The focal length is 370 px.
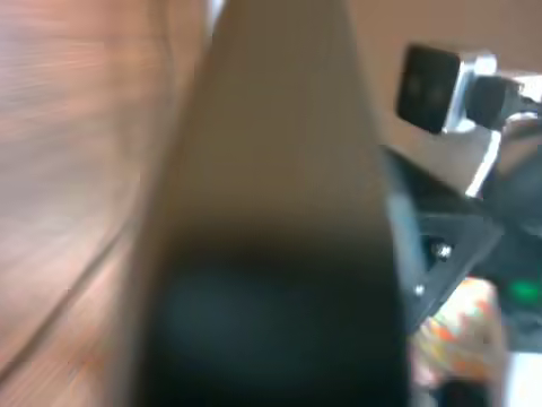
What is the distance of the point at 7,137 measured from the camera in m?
0.223

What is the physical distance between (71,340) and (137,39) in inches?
10.61

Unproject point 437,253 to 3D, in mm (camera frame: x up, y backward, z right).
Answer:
(-21, -148, 69)

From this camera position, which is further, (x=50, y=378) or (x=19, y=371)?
(x=50, y=378)

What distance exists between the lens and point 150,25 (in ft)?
1.147

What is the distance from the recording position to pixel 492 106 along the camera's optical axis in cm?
16.8

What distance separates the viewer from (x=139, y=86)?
34.8 cm

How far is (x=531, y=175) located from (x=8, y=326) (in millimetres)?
338

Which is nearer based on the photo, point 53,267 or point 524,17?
point 53,267

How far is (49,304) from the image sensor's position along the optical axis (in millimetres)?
281

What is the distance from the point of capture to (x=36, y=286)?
0.871 ft

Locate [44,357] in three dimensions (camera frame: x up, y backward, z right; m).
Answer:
(-0.119, -0.286, -0.174)

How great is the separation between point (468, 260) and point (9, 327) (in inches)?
11.07

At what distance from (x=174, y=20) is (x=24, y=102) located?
8.34 inches

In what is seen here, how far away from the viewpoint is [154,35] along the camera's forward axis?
0.356 meters

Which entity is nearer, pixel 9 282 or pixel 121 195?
pixel 9 282

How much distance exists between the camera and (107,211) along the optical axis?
0.334 metres
